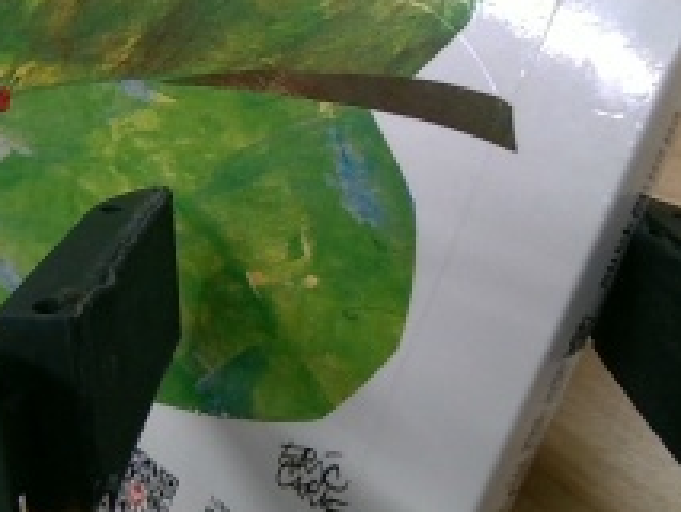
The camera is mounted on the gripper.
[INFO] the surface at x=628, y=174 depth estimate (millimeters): 75
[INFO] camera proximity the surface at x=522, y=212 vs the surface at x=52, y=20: surface at x=522, y=212
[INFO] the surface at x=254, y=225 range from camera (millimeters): 92
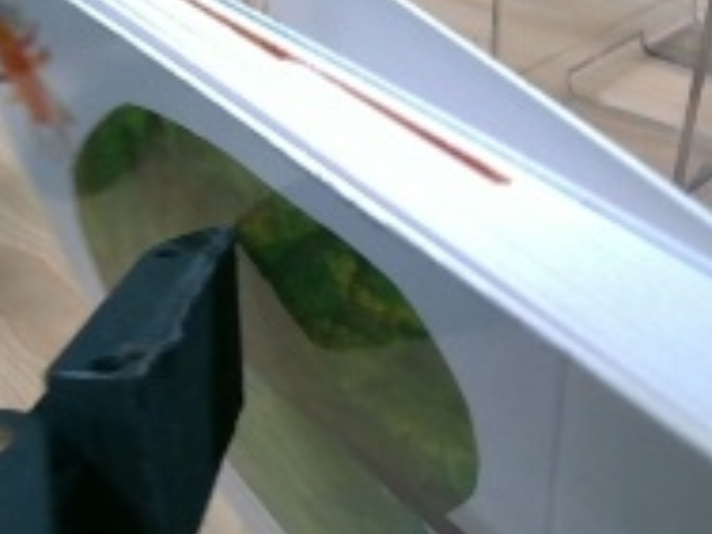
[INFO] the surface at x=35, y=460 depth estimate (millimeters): 66
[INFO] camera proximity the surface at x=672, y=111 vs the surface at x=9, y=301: surface at x=9, y=301
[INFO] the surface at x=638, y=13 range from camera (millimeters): 349
